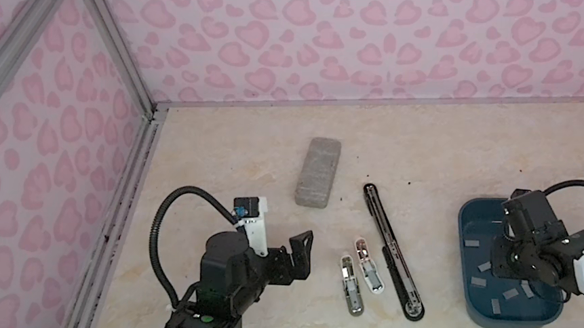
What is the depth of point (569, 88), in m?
1.252
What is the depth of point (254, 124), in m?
1.211
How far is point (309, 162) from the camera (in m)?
1.087
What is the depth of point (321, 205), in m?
1.034
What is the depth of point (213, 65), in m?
1.185
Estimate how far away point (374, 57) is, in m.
1.171
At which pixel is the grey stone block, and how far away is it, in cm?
(315, 182), 105.0 cm
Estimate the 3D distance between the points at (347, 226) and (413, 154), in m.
0.235
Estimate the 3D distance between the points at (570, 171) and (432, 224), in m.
0.340
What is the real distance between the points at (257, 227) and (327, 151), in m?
0.359
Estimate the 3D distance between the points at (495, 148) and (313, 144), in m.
0.409
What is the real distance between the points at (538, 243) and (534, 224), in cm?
2.6
